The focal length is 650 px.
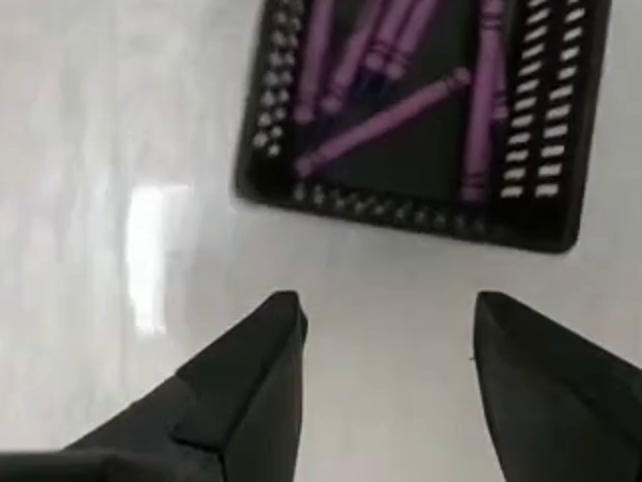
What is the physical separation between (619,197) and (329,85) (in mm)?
129

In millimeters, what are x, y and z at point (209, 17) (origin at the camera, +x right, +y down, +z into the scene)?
(-45, -89, 254)

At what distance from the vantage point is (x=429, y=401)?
0.858 feet

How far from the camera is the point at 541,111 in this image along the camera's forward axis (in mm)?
232

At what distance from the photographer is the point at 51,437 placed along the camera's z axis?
0.826 ft

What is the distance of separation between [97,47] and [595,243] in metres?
0.216

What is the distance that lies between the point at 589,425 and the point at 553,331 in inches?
0.85

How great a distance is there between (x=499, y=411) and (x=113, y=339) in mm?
191

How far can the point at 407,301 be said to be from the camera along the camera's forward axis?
0.855 feet

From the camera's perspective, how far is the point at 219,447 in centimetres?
6.0

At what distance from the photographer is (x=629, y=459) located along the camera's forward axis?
6.1cm

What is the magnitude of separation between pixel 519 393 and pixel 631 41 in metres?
0.232

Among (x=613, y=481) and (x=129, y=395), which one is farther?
(x=129, y=395)

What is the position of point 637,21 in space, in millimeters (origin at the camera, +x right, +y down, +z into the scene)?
(133, -93, 266)

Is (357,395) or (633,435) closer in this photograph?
(633,435)

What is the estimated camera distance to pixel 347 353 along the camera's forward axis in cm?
25.9

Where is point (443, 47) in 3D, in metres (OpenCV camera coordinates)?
(0.049, -0.078, 0.255)

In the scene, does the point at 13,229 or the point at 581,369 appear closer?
the point at 581,369

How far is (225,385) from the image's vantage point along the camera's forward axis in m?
0.073

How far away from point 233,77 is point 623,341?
192 mm

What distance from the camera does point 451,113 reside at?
0.836 ft
